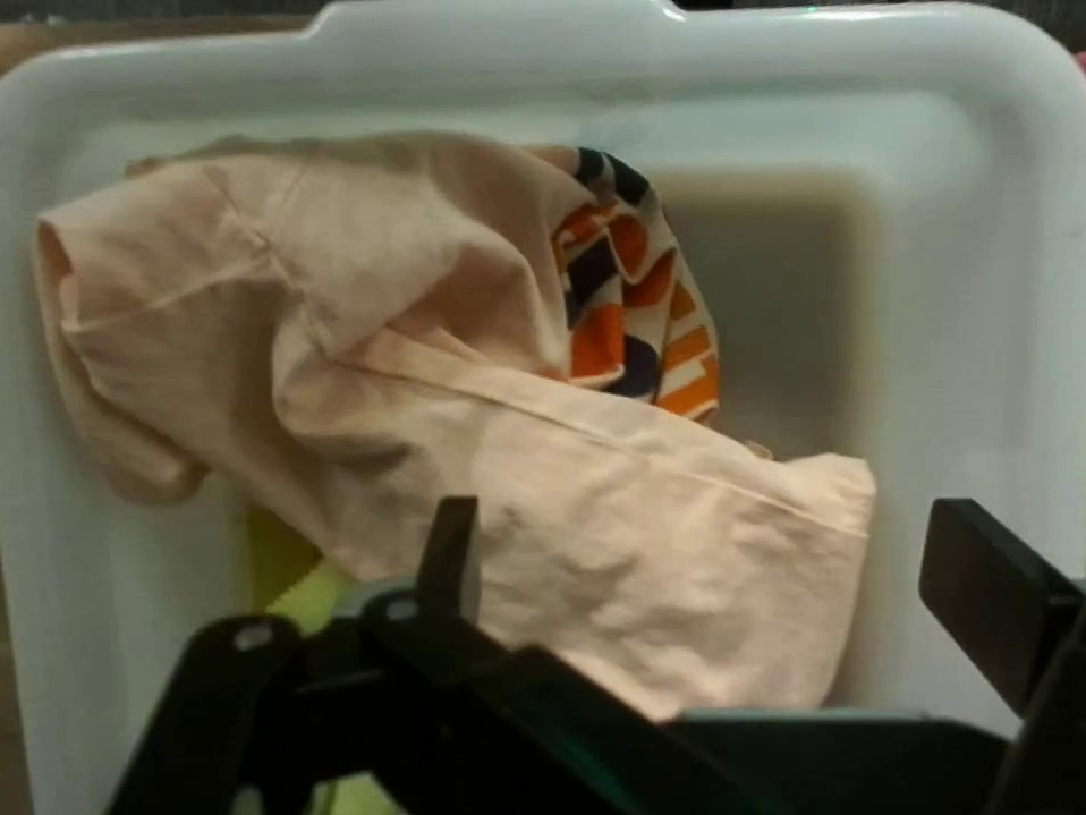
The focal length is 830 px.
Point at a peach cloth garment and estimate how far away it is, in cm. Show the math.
Position in the image: (305, 290)
Edge pixels: (58, 207), (864, 544)
Size in the image = √((864 − 58)² + (544 − 207)²) = 874 px
Physical size ≈ 23.4 cm
Distance = focal length × physical size ÷ size in the image = 830 × 23.4 ÷ 874 = 22.2 cm
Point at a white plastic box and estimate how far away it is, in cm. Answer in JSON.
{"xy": [865, 143], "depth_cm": 24.9}
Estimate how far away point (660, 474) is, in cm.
23.8
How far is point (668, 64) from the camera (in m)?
0.187
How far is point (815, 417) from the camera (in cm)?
28.2
